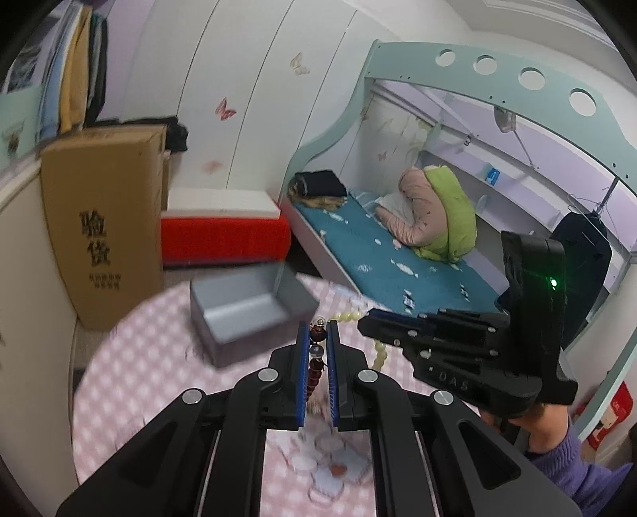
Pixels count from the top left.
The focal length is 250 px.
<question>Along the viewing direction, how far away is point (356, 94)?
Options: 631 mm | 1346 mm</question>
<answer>1346 mm</answer>
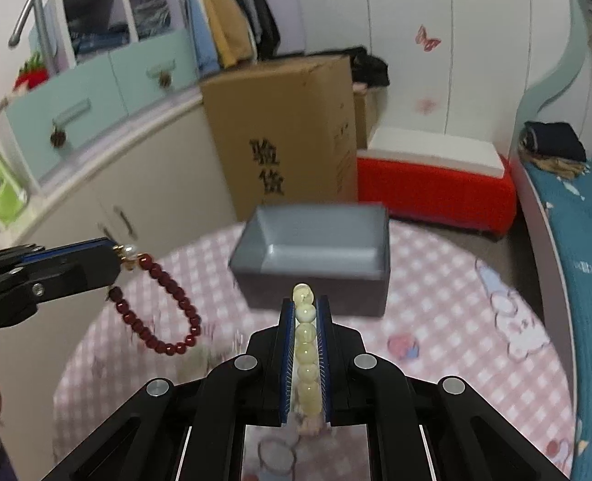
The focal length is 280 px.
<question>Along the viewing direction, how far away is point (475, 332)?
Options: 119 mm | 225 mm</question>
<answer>225 mm</answer>
